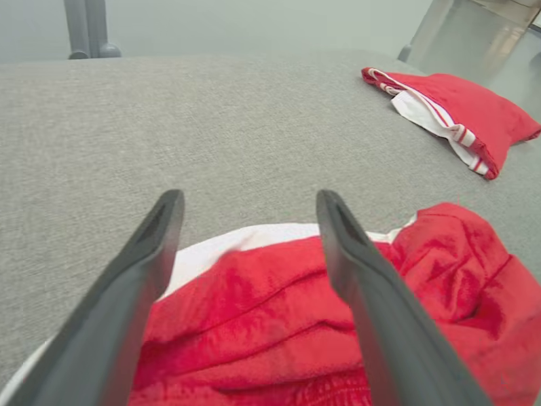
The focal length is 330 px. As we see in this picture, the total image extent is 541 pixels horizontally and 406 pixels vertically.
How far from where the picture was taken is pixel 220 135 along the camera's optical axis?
27.7 cm

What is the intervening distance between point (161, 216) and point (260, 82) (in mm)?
301

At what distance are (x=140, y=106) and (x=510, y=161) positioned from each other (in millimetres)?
407

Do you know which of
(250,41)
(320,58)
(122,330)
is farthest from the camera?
(250,41)

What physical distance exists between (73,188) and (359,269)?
0.621ft

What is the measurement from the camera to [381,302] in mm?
76

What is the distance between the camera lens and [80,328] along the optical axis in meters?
0.062

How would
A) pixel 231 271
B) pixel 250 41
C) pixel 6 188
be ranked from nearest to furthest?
1. pixel 231 271
2. pixel 6 188
3. pixel 250 41

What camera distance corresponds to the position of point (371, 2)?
0.909 metres

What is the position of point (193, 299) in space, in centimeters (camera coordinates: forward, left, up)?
(14.8, 3.5, -4.3)

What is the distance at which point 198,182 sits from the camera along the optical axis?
9.18 inches

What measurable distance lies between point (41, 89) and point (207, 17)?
20.15 inches

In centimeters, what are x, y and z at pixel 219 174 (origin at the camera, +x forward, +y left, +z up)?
(24.5, 3.8, 2.2)

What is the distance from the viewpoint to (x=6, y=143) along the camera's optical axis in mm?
209

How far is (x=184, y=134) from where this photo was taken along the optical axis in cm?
26.5

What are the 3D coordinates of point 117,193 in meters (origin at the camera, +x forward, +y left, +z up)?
(0.207, 0.099, 0.006)

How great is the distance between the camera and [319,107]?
0.355 meters

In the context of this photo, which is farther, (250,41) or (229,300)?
(250,41)

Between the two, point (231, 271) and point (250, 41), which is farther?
point (250, 41)

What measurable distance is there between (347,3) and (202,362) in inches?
37.88

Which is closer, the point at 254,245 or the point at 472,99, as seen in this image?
the point at 254,245

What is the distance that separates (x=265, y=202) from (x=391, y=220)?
0.337 feet

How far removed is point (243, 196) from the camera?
0.238 m
